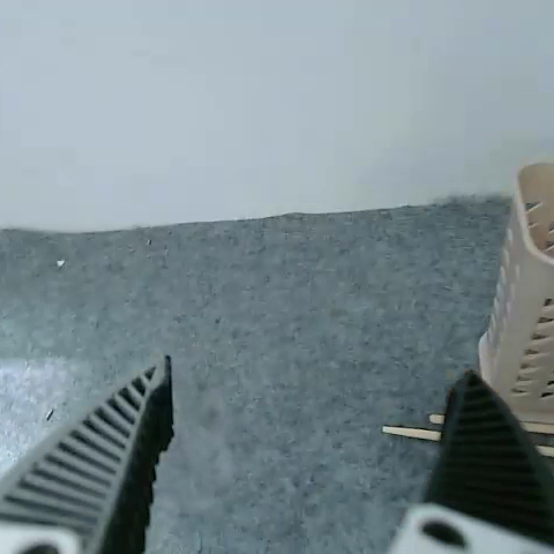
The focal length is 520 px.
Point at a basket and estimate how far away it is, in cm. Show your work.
Position in the image: (536, 387)
Edges: (536, 164), (536, 420)
Span in pixels = 420 − 164 = 256 px
Actual span ≈ 15.1 cm
Depth = focal length × actual span ÷ span in pixels = 520 × 15.1 ÷ 256 = 30.7 cm
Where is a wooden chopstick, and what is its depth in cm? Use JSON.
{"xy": [404, 432], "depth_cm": 32.5}
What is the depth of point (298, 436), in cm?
33.9
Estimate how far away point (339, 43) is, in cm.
39.9
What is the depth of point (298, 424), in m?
0.344
